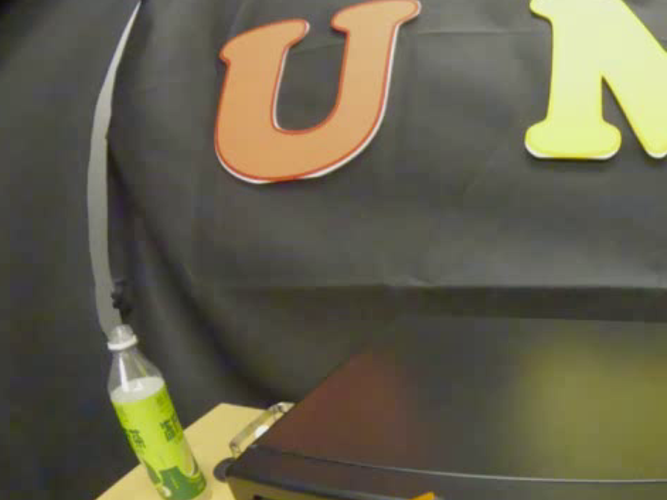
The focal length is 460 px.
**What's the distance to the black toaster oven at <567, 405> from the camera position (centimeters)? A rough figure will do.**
18

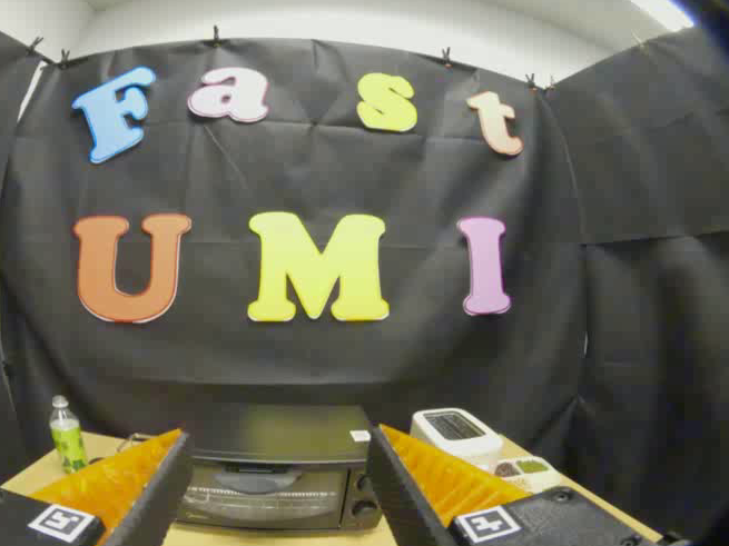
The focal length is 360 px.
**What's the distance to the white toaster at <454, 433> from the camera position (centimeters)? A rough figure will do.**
58

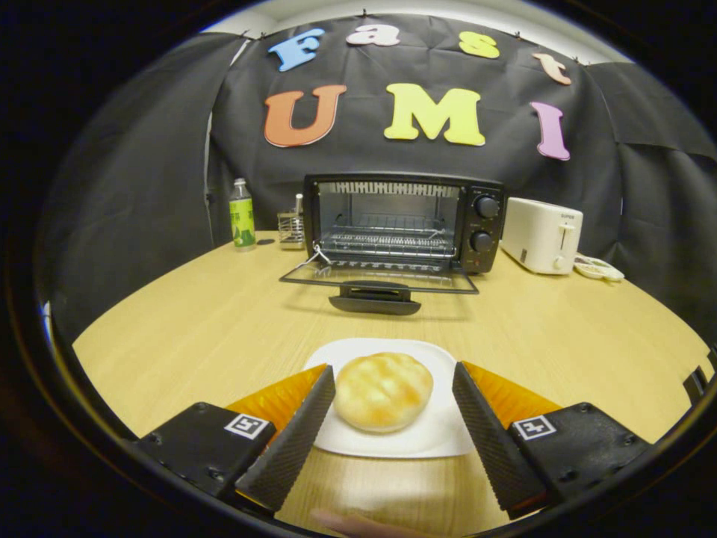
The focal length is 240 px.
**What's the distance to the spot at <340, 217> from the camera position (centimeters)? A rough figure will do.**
54

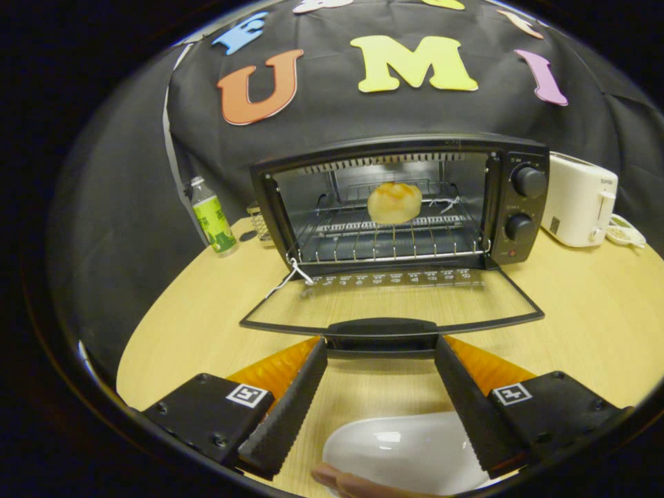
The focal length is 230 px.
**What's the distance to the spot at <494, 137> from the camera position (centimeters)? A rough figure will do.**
16

